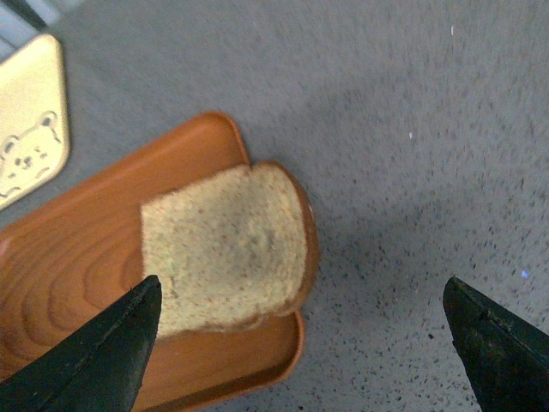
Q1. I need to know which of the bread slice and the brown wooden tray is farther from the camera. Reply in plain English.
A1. The brown wooden tray is the farther one.

